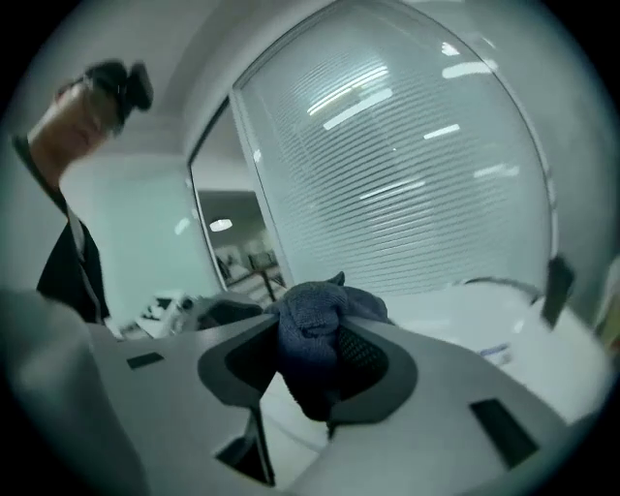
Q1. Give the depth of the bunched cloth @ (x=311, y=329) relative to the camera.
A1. It's about 8.1 cm away.

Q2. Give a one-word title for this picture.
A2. Gripping

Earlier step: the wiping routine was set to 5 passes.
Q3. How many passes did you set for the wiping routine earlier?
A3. 5 passes

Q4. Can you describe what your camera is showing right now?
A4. A dark blue, bunched-up fabric is held between the two black-padded jaws of a pale gripper. Behind it are a large glass panel with horizontal stripes, a white surface, and an opening into another room. A person wearing a dark device on their head leans in at the left.

